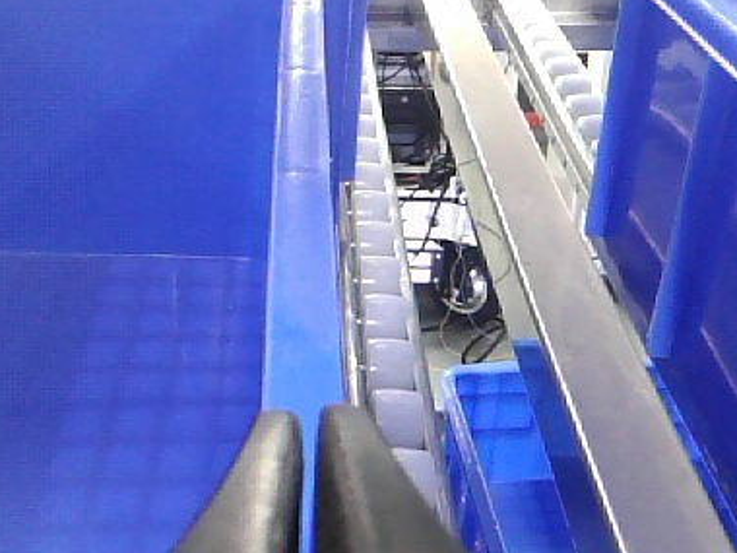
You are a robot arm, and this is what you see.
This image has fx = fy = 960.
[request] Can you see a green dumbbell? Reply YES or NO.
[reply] NO.
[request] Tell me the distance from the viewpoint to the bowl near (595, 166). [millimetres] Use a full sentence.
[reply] I can't spot any bowl.
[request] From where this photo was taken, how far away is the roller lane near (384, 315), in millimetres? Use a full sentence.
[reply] The roller lane near (384, 315) sits 485 mm from the camera.
